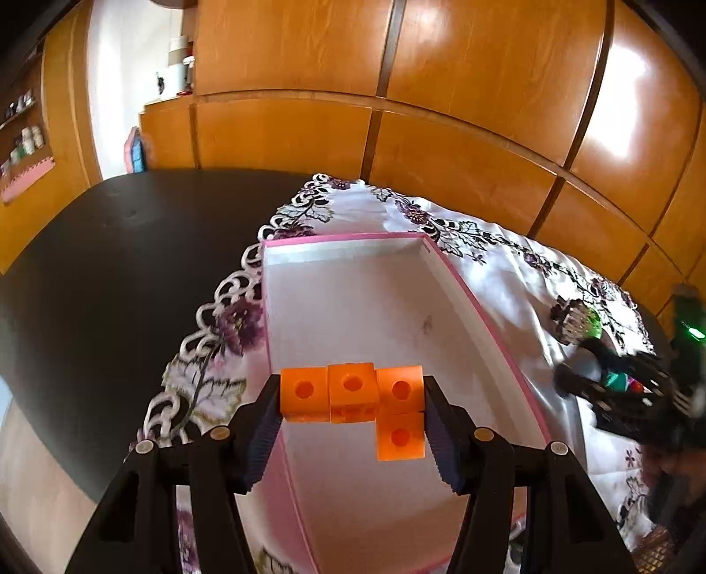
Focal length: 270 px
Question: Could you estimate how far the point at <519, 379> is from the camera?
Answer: 19.0cm.

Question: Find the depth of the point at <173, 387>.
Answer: 17.8cm.

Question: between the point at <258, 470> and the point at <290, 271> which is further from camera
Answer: The point at <290, 271>.

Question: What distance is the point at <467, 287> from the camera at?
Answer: 25.4cm.

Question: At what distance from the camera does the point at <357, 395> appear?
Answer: 10.5cm.

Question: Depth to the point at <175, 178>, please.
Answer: 43.5cm.

